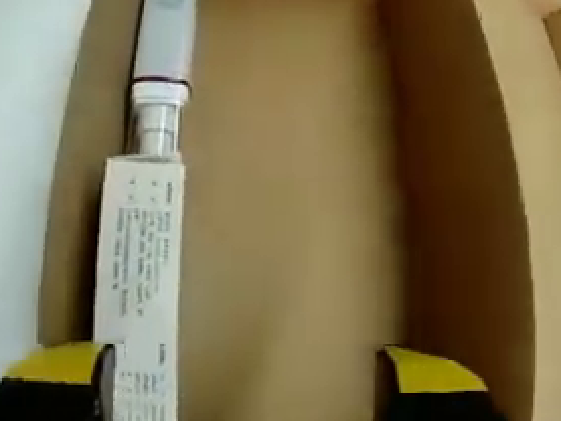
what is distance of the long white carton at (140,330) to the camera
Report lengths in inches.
Roughly 5 inches
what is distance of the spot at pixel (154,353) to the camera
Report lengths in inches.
Roughly 5 inches
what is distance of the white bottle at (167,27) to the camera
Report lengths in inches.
Roughly 7 inches
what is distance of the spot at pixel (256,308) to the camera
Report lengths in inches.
Roughly 8 inches
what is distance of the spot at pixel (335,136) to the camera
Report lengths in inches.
Roughly 9 inches
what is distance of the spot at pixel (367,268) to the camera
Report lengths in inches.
Roughly 8 inches
